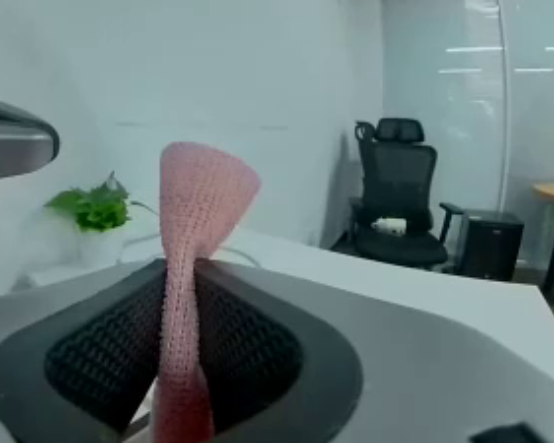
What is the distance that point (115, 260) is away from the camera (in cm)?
61.5

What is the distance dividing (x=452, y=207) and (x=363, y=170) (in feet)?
2.186

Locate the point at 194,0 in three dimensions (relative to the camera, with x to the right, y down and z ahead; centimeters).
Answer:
(-22.3, -65.2, 70.3)

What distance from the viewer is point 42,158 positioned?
0.138 m

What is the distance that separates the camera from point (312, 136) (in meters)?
1.831

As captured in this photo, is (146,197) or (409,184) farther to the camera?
(409,184)

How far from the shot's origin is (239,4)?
0.910 meters

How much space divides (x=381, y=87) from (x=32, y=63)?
9.130 feet

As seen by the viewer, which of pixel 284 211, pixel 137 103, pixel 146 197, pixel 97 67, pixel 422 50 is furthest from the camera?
pixel 422 50

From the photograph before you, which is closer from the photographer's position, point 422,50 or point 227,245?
point 227,245

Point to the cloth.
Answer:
[200, 197]

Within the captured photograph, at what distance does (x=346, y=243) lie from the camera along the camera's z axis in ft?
9.665

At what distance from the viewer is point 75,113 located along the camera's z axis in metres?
0.500

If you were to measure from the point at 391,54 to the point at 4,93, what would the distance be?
9.605 feet

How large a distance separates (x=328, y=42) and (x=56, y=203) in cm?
200.6

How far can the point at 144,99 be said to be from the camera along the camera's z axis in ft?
2.145

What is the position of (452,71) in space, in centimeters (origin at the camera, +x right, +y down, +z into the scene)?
(160.5, -115.7, 234.1)

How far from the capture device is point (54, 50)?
16.03 inches
